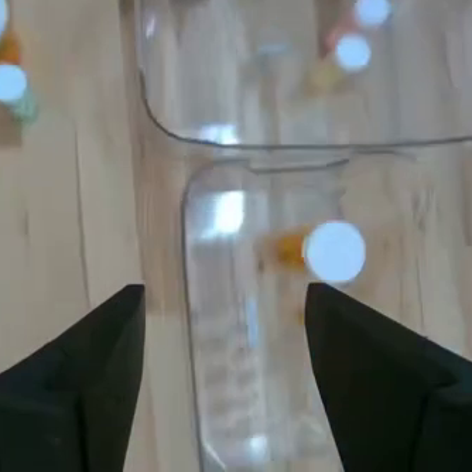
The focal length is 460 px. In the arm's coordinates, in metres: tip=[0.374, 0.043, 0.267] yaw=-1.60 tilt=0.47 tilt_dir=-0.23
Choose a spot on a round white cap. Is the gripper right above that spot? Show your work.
Round white cap: pixel (332, 245)
Where the gripper would land: (151, 275)
Offset right in the image ≈ 0.125 m
Offset up in the image ≈ 0.023 m
Image right, in the arm's axes = (cos(yaw), sin(yaw)) = (cos(-1.60), sin(-1.60)) = (-0.029, -1.000)
Image up, in the arm's axes = (-sin(yaw), cos(yaw)) = (1.000, -0.029)
Move = offset right × image right + offset up × image up = 0.125 × (-0.029, -1.000) + 0.023 × (1.000, -0.029) = (0.019, -0.126) m
Goal = tip + move = (0.374, 0.043) + (0.019, -0.126) = (0.393, -0.083) m
Length of the move = √(0.019² + (-0.126)²) = 0.127 m
Lined up (within 0.02 m)? 0.127 ≥ 0.02, so no
